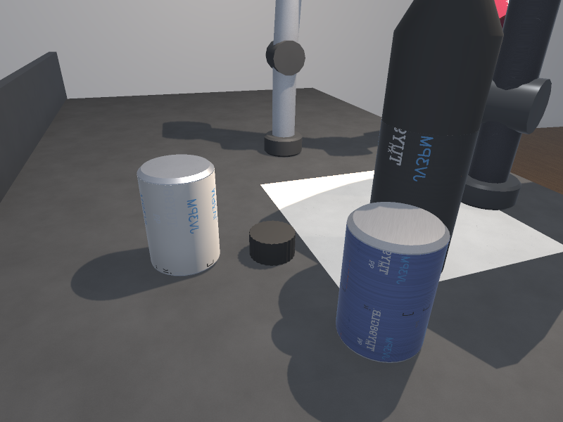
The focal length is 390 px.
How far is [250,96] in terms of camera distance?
4.074ft

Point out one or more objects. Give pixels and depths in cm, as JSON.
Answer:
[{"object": "can", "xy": [180, 213], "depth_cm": 36.4}, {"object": "cap", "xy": [271, 243], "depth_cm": 41.1}]

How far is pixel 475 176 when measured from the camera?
56.0 centimetres

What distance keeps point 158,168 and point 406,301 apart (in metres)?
0.252

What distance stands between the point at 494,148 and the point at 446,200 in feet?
0.759

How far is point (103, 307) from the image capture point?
359 millimetres

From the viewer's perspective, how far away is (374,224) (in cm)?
28.2

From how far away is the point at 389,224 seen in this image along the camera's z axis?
0.282 meters

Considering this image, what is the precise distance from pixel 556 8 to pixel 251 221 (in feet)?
1.438

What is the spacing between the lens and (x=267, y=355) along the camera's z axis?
1.023ft

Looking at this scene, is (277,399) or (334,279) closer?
(277,399)

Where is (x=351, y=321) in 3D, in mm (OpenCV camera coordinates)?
(55, 87, 303)

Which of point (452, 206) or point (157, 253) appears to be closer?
point (452, 206)

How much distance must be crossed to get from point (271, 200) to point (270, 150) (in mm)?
196

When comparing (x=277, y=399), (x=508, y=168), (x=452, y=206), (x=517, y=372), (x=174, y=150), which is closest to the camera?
(x=277, y=399)

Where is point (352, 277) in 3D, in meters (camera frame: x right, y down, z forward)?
(0.053, 0.049, 0.288)

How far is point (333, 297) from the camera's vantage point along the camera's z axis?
37.7 cm

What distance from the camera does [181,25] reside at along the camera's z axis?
8.317 feet
